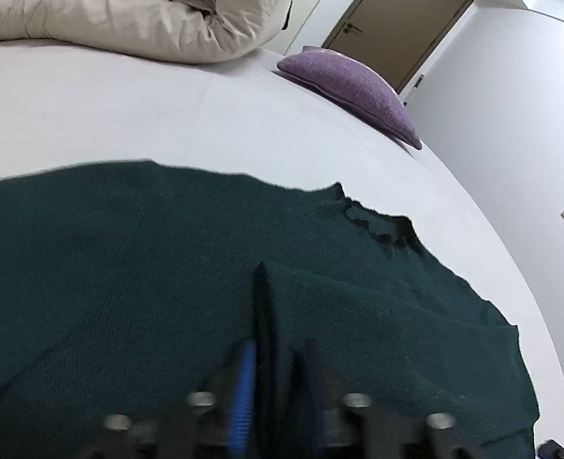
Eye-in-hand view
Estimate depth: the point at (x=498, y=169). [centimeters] 140.8 centimeters
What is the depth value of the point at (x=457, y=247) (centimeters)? 37.2 centimeters
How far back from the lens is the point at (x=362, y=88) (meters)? 0.609 meters
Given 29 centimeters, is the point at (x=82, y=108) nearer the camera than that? Yes
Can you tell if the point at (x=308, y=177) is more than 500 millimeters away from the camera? No
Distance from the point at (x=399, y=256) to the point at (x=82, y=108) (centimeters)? 32.0 centimeters
